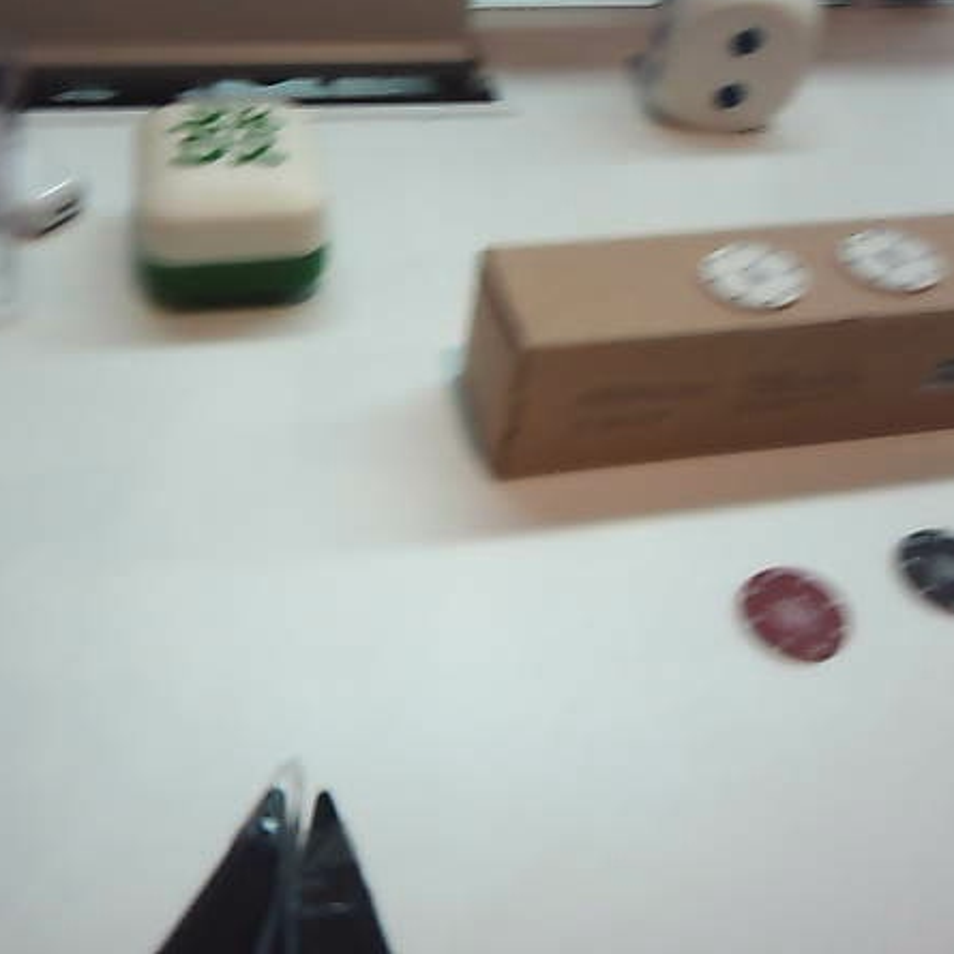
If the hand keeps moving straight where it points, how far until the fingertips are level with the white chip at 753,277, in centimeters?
The white chip at 753,277: 29.9 cm.
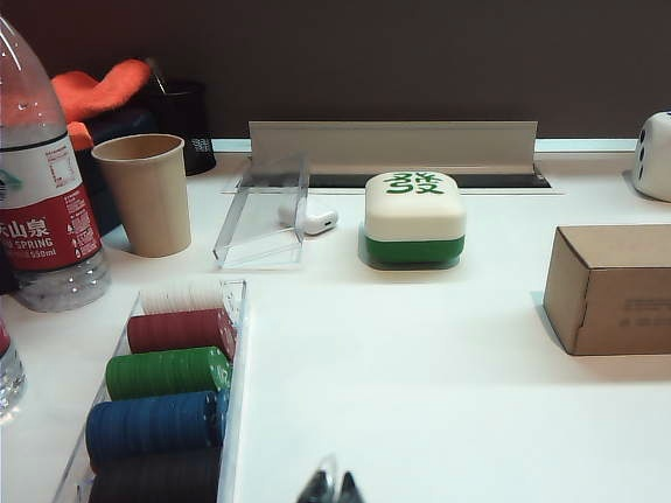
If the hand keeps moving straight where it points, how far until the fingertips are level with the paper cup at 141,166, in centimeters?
The paper cup at 141,166: 35.5 cm.
